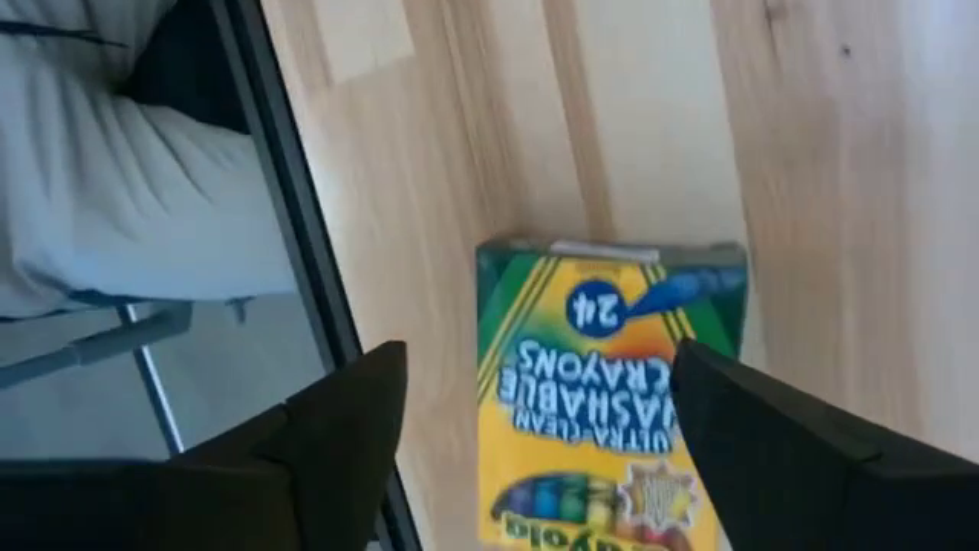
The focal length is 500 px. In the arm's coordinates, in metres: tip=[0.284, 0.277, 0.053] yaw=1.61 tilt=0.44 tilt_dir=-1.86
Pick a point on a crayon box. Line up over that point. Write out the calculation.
Crayon box: at (604, 389)
Where the gripper would land: (571, 333)
Error right in the picture ≈ 0.009 m
Error up in the picture ≈ -0.014 m
Picture right, in the arm's axes = (cos(yaw), sin(yaw)) = (cos(1.61), sin(1.61)) = (-0.039, 0.999)
Picture up, in the arm's axes = (-sin(yaw), cos(yaw)) = (-0.999, -0.039)
Move = error right × picture right + error up × picture up = 0.009 × (-0.039, 0.999) + (-0.014) × (-0.999, -0.039) = (0.014, 0.010) m
New position = tip + move = (0.284, 0.277) + (0.014, 0.010) = (0.298, 0.287) m
Length of the move = √(0.014² + 0.010²) = 0.017 m
Already lined up (within 0.02 m)? 0.017 < 0.02, so yes
